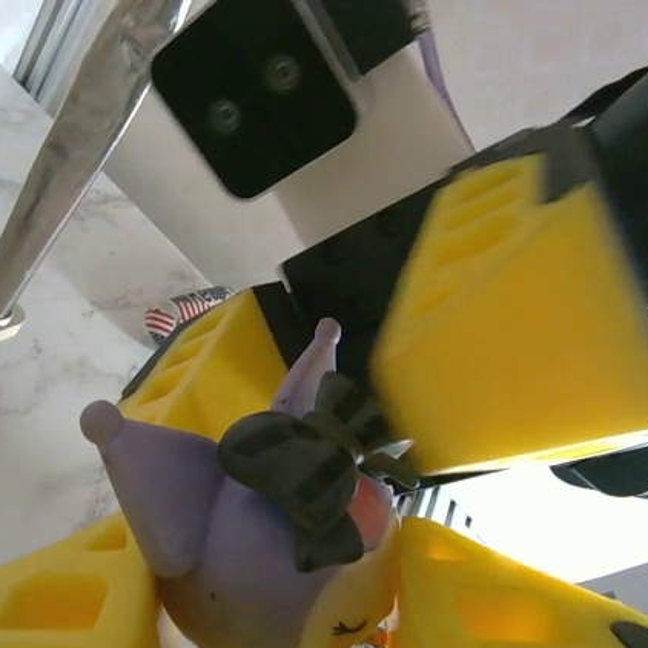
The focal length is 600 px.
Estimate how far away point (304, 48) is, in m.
0.134
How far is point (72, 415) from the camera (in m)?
0.486
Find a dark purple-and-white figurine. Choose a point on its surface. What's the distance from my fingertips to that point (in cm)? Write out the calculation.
Where the fingertips would meet: at (282, 553), depth ~ 9.5 cm
Dark purple-and-white figurine: at (266, 525), depth ~ 7.2 cm
Forward = object depth - fingertip depth = 7.2 - 9.5 = -2.3 cm
Right of the fingertips ~ -0.2 cm
Down from the fingertips ~ -1.1 cm
Distance = sqrt(forward**2 + right**2 + down**2) = sqrt((-2.3)**2 + (-0.2)**2 + (-1.1)**2) = 2.6 cm
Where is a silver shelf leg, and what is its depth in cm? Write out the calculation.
Pixel: (112, 83)
Edge pixels: (47, 140), (100, 167)
Span in the image = sqrt((100 - 47)**2 + (167 - 140)**2) = 59 px
Physical span ~ 3.2 cm
Distance = focal length * physical span / span in the image = 600 * 3.2 / 59 = 32.5 cm
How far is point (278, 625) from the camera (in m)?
0.070
